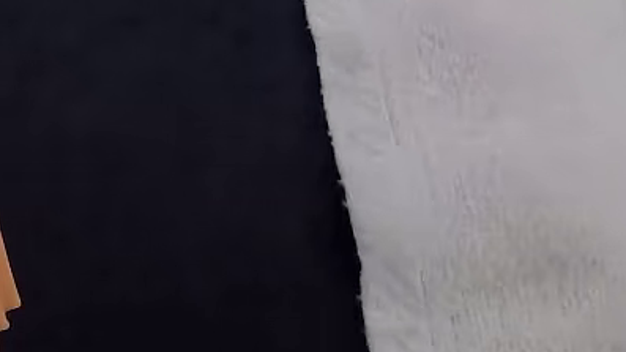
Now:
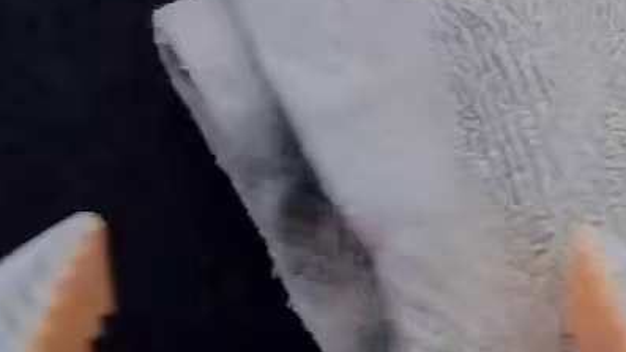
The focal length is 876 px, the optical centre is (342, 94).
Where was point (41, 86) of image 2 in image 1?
out of view
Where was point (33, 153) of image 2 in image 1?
out of view
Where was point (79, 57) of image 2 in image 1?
out of view
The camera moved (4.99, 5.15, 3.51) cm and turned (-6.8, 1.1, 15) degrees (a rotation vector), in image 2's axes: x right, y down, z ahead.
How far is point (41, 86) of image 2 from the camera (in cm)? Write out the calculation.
In image 1: out of view, so can't triangulate
Depth ≈ 14.0 cm
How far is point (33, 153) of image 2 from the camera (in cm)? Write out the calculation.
In image 1: out of view, so can't triangulate
Depth ≈ 13.6 cm
